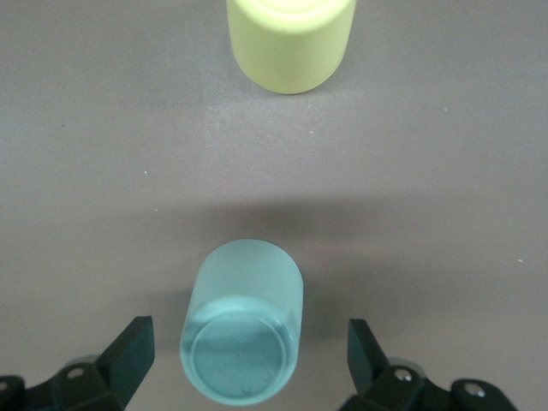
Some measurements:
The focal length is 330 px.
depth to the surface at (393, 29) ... 20.7 cm
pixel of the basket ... No basket in view
